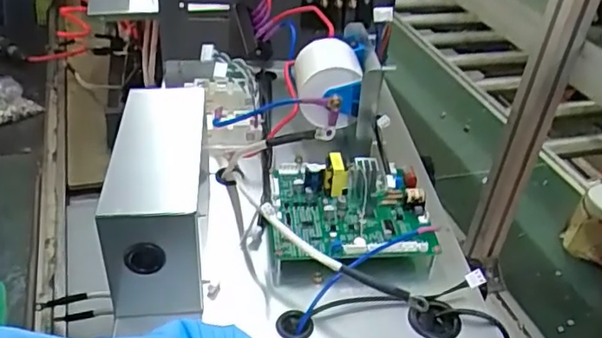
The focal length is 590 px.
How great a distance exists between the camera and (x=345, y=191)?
23.07 inches

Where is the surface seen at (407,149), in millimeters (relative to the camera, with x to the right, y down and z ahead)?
(124, -23, 693)

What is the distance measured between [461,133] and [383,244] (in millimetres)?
867

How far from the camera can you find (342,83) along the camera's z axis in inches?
24.66

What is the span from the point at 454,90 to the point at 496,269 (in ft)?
1.97

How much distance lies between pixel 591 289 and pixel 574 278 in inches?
1.11

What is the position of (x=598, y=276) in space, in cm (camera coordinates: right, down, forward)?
(48.6, 17.6, 96.7)

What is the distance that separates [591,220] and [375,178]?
55.7cm

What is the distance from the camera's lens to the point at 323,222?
21.77 inches

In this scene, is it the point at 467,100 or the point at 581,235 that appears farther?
the point at 467,100

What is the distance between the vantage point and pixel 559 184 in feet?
3.84

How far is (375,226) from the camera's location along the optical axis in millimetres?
549

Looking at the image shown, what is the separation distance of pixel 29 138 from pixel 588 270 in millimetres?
1070

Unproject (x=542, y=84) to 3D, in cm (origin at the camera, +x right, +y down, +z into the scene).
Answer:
(30.9, -10.8, 76.0)

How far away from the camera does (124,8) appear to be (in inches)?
41.65

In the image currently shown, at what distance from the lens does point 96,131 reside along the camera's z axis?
1.35 meters

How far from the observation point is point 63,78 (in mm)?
1329

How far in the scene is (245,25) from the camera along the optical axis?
79.5cm

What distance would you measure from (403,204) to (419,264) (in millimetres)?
67

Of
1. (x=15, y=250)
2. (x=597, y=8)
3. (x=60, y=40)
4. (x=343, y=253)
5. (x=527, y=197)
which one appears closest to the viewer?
(x=343, y=253)

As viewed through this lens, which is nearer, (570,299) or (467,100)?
(570,299)

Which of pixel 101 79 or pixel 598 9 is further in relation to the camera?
pixel 101 79

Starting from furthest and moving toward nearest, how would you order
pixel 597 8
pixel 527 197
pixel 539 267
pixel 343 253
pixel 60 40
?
pixel 60 40
pixel 527 197
pixel 539 267
pixel 597 8
pixel 343 253
